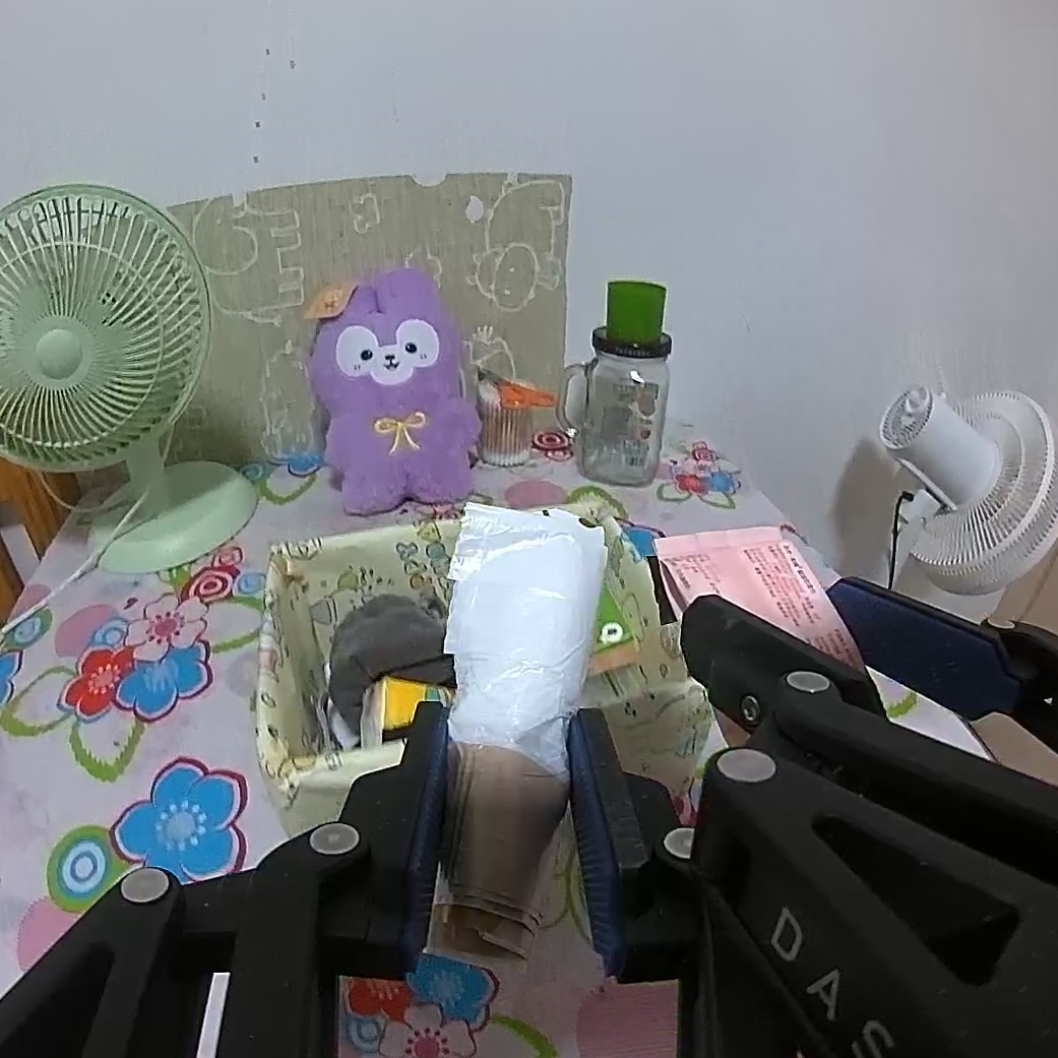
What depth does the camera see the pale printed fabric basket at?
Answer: 0.247 meters.
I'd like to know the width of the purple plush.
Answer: 0.123 meters.
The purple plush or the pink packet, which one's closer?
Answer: The pink packet.
